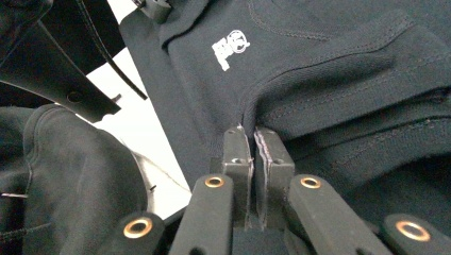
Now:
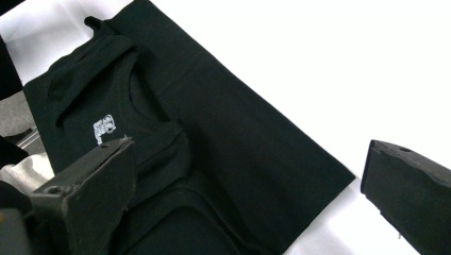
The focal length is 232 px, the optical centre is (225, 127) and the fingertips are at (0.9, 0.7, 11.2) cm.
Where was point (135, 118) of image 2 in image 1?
[289, 22]
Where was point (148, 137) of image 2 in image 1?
[319, 45]
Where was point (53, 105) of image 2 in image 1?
[161, 28]
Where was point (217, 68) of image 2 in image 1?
out of view
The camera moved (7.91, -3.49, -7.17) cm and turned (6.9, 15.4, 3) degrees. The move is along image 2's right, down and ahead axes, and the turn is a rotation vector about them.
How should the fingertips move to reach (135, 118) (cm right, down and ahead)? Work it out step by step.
Same point in image 1: (289, 22)
Lens distortion: small
Without the rotation = (289, 22) rotated by (-6.9, -15.4, -3) degrees = (219, 56)
Parallax in x = 219 − 135 = 84 px
Pixels from centre = 219 − 225 = -6 px
Depth = (focal length × move right − pixels from centre × move ahead) / parallax = (232 × 7.91 − (-6) × (-7.17)) / 84 = (1835.12 − 43.02) / 84 = 1792.1 / 84 = 21.3 cm
Right of the camera = (x − centre x) × depth / focal length = (135 − 225) × 21.3 / 232 = -8.3 cm
Down from the camera = (y − centre y) × depth / focal length = (118 − 127) × 21.3 / 232 = -0.8 cm
Offset = (right, down, depth) − fingertips = (-8.3, -0.8, 21.3) − (0.9, 0.7, 11.2) = (-9.2, -1.5, 10.1) cm
Between the fingers? no
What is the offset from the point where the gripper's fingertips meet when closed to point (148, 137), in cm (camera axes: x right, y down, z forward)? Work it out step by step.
Same point in image 1: (319, 45)
Lens distortion: small
Without the rotation = (319, 45) rotated by (-6.9, -15.4, -3) degrees = (247, 77)
Parallax in x = 247 − 148 = 99 px
Pixels from centre = 247 − 225 = 22 px
Depth = (focal length × move right − pixels from centre × move ahead) / parallax = (232 × 7.91 − 22 × (-7.17)) / 99 = (1835.12 − (-157.74)) / 99 = 1992.86 / 99 = 20.1 cm
Right of the camera = (x − centre x) × depth / focal length = (148 − 225) × 20.1 / 232 = -6.7 cm
Down from the camera = (y − centre y) × depth / focal length = (137 − 127) × 20.1 / 232 = 0.9 cm
Offset = (right, down, depth) − fingertips = (-6.7, 0.9, 20.1) − (0.9, 0.7, 11.2) = (-7.6, 0.2, 8.9) cm
Between the fingers? no
